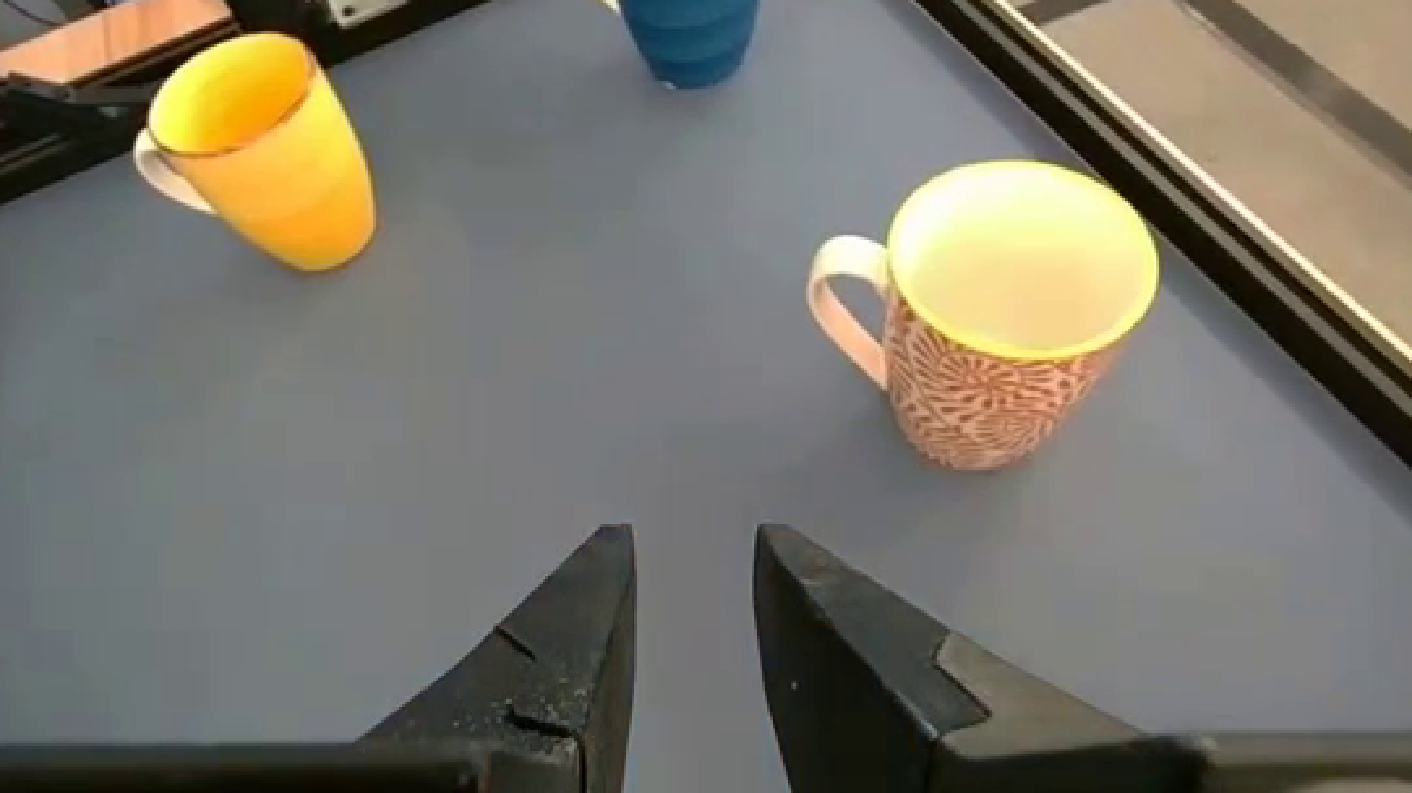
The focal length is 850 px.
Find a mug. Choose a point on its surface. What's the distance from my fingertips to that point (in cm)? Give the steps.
Where the fingertips would meet: at (719, 578), depth ≈ 10.9 cm
Mug: at (1011, 272), depth ≈ 28.9 cm
Ahead = object depth - fingertip depth = 28.9 - 10.9 = 18.0 cm
Right of the fingertips ≈ 11.7 cm
Down from the fingertips ≈ -7.3 cm
Total distance = sqrt(ahead^2 + right^2 + down^2) = sqrt(18.0^2 + 11.7^2 + (-7.3)^2) = 22.7 cm
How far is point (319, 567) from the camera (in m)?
0.40
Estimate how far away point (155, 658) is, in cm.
38.8
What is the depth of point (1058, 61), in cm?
46.1
